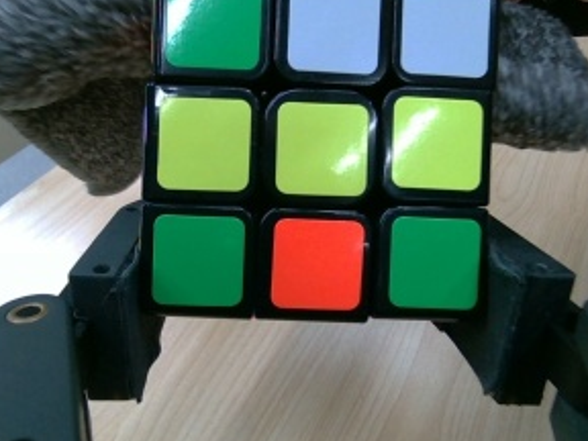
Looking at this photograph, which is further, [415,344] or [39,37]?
[415,344]

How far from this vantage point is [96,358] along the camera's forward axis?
7.0 centimetres

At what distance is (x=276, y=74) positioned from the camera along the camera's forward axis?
7.7 cm

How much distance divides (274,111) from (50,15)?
0.213 feet

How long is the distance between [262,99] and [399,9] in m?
0.027

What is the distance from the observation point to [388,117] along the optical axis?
78mm

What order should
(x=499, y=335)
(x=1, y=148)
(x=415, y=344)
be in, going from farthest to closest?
(x=1, y=148) > (x=415, y=344) > (x=499, y=335)

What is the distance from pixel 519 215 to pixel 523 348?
241 mm

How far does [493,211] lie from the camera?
0.293 meters

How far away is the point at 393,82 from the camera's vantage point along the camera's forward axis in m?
0.079

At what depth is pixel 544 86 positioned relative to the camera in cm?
11.6

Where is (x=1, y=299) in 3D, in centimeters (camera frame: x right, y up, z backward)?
(-23.6, -6.4, -33.4)

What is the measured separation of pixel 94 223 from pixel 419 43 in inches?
14.77

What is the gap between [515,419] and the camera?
19.5 cm

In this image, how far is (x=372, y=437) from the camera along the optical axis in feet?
0.656

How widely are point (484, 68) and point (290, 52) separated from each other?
0.033 meters

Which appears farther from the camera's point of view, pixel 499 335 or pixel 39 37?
pixel 39 37

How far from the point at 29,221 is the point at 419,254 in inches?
17.58

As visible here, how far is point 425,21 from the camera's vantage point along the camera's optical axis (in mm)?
77

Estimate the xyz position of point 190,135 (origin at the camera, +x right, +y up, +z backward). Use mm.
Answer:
(-18, 15, -75)

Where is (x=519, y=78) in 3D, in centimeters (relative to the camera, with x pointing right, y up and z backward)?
(5.5, 3.5, -11.5)

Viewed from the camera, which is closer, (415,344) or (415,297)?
(415,297)

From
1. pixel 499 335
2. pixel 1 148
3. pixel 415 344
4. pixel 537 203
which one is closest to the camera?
pixel 499 335
